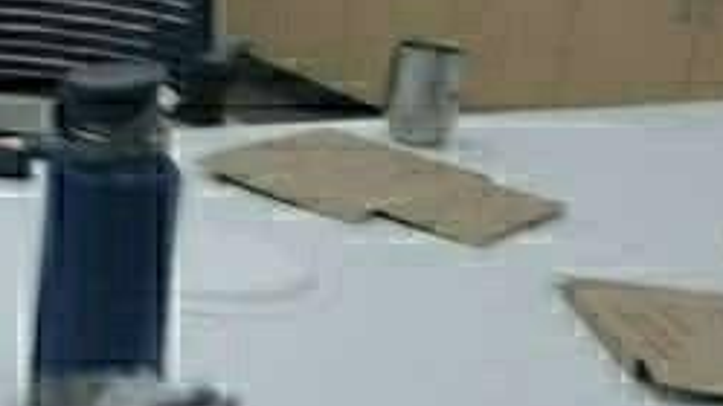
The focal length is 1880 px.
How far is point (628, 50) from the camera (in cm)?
457.2
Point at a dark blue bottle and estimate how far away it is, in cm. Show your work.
Location: (108, 230)
Edges: (47, 219), (172, 230)
Size in pixels = sqrt((172 - 47)^2 + (230 - 219)^2) = 125 px
True size ≈ 7.6 cm
Distance = focal length * true size / size in pixels = 1880 * 7.6 / 125 = 114.3 cm
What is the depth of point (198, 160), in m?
1.821
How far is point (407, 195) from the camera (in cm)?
181.0
